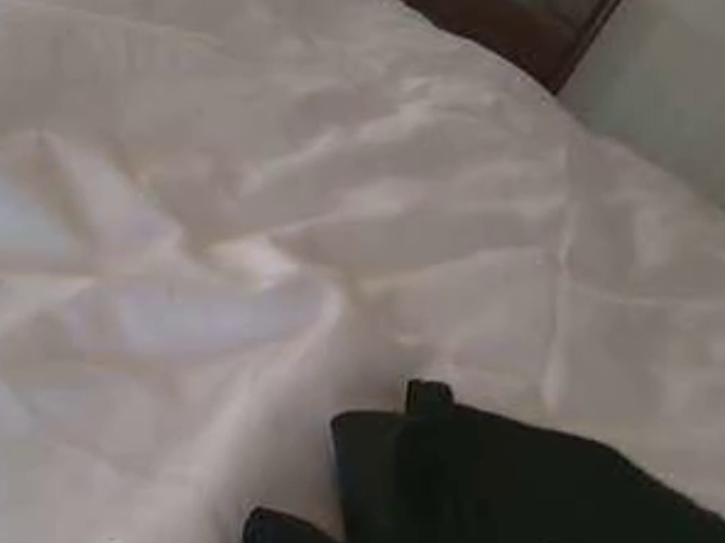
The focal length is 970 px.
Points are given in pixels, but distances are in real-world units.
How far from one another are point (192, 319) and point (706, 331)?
1.893 ft

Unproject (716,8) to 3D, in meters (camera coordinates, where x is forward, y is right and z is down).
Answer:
(3.303, 1.138, -0.846)

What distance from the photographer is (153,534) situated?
10.60 inches

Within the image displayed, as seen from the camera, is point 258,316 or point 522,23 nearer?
point 258,316

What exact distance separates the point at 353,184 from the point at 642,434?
0.815ft

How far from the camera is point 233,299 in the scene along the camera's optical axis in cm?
40.2

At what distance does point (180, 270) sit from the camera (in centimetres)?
41.8

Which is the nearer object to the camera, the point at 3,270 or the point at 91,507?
the point at 91,507

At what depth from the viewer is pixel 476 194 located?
792 mm

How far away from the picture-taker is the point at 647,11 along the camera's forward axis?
10.948 feet

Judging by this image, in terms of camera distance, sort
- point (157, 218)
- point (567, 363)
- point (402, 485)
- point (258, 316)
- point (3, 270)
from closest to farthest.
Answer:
point (402, 485) → point (3, 270) → point (258, 316) → point (157, 218) → point (567, 363)

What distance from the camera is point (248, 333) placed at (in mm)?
388

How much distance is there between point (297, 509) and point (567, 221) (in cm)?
58.6

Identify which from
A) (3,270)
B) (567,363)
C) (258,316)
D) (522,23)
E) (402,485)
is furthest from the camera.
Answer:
(522,23)

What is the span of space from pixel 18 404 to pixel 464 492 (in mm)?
169

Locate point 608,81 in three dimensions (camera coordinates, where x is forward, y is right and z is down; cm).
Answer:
(342.0, 82.7, -63.8)

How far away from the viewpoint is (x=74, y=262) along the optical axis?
1.297 feet

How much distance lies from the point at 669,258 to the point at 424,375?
2.052 feet

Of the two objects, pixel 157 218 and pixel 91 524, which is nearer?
pixel 91 524

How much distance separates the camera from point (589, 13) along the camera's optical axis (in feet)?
9.58

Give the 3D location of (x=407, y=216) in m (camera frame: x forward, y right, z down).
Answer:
(0.639, 0.028, -0.035)

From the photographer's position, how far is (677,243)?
1.06 meters

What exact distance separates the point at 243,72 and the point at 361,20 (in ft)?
1.89
